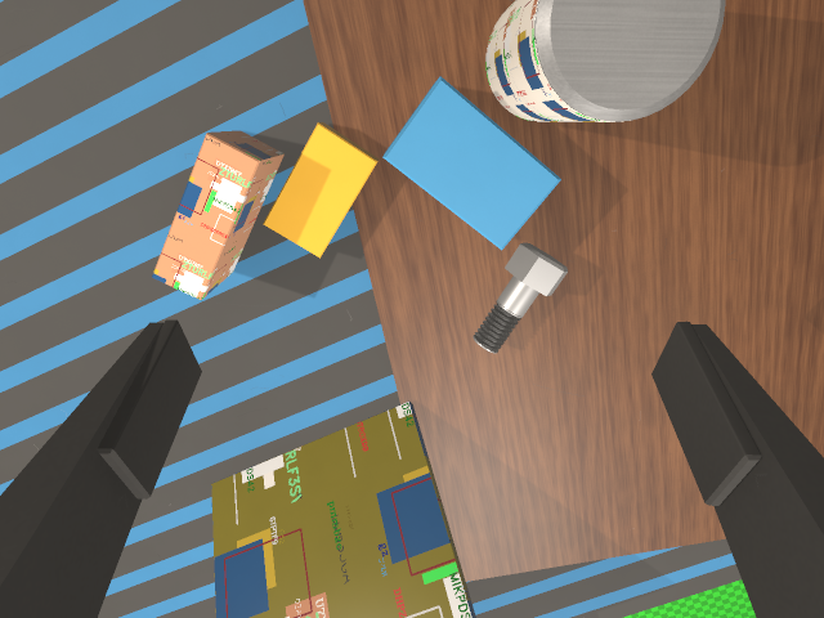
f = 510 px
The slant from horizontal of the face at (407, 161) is 0 deg.
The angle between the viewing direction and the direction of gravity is 20 deg.
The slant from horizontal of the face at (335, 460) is 54 deg.
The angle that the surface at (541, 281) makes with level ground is 0 deg.
